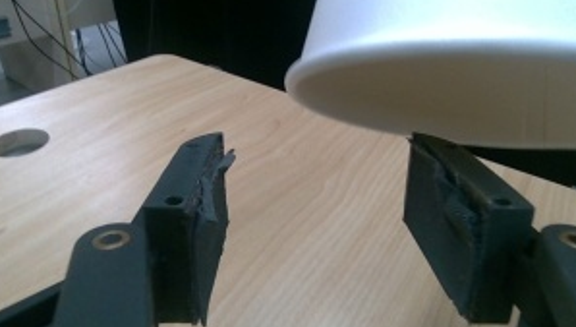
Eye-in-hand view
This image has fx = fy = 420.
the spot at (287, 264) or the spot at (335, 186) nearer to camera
spot at (287, 264)
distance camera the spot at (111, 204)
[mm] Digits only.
312
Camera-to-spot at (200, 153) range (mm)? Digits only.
92
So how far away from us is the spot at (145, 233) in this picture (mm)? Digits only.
70
